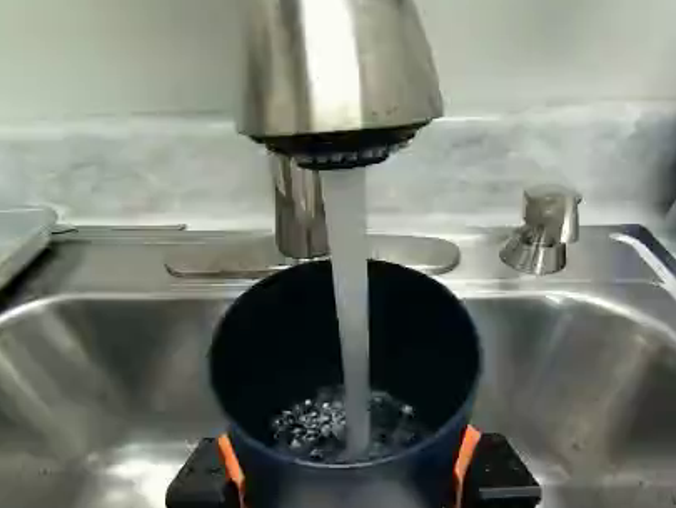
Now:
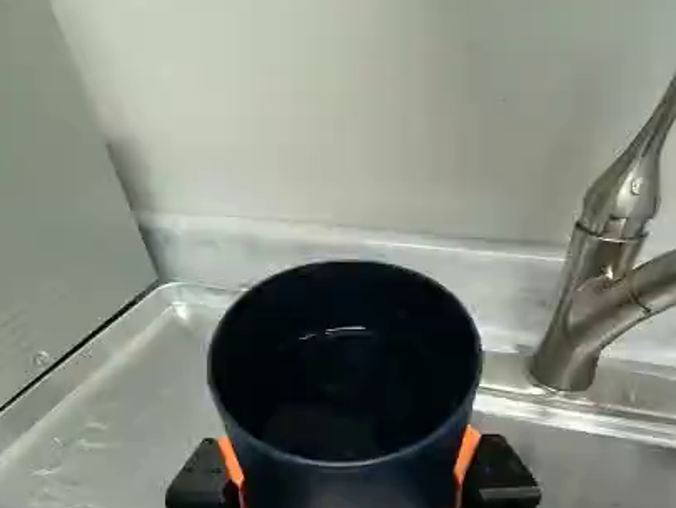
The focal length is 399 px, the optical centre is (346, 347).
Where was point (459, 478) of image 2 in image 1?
on the gripper
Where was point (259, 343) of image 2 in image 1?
moved
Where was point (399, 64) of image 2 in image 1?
out of view
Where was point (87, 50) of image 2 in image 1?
out of view
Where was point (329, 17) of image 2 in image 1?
out of view
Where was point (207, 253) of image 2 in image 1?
out of view
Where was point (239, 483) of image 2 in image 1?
on the gripper
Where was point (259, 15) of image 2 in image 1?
out of view
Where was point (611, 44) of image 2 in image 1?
out of view
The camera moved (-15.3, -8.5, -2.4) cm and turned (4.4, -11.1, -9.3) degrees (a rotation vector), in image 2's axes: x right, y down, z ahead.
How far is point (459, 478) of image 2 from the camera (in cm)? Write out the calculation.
Match in image 1: it moves with the camera, so can't triangulate
Depth ≈ 13.9 cm
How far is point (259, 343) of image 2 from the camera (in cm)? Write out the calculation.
Match in image 1: it moved, so can't triangulate
Depth ≈ 14.3 cm
